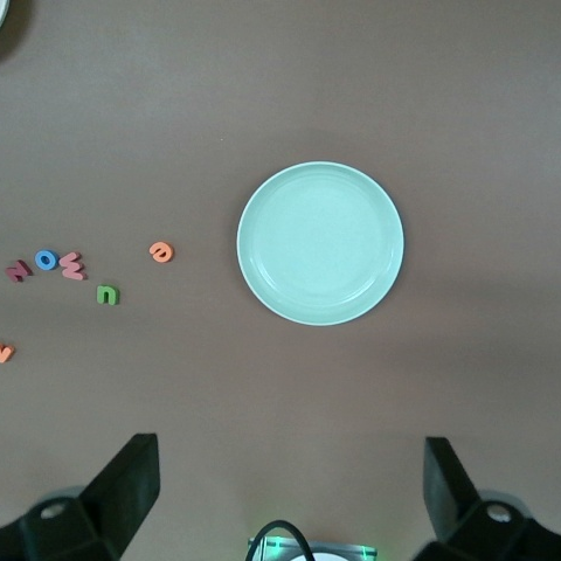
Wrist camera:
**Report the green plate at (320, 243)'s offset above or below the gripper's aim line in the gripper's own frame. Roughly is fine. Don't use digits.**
Six centimetres up.

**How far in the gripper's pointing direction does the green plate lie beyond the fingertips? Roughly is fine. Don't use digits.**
Forty-one centimetres.

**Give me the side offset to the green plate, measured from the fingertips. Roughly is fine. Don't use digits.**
One centimetre right.

